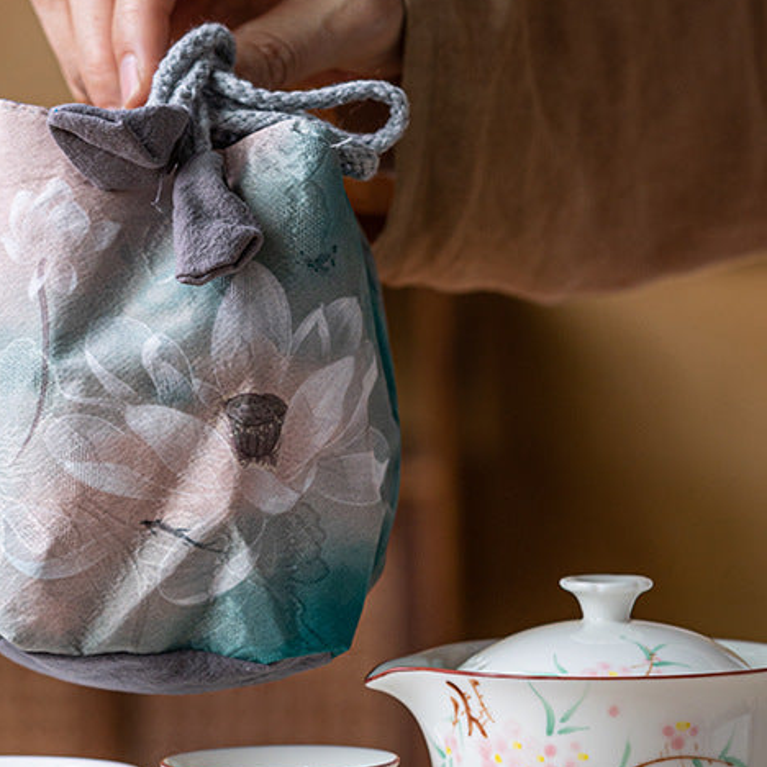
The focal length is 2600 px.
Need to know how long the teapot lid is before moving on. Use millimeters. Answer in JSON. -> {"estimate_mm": 71}
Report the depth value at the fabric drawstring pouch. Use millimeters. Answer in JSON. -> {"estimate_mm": 627}
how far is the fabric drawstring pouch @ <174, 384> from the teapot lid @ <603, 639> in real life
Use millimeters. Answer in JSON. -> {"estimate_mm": 135}
